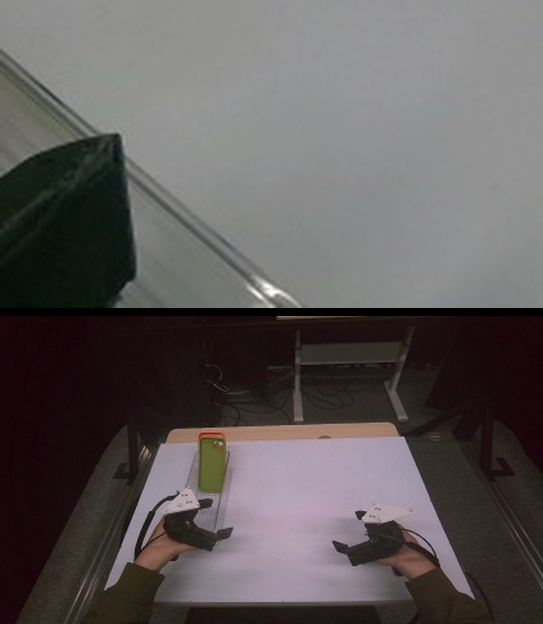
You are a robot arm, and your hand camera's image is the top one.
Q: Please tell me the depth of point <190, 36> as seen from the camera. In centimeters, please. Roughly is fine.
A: 26 cm.
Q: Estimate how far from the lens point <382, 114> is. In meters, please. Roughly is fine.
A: 0.23 m.
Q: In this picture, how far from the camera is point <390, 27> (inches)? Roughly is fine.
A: 10 in.
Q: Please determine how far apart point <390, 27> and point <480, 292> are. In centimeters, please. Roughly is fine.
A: 12 cm.
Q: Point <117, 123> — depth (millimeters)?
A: 236 mm.
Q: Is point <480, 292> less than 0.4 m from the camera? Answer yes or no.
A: Yes.
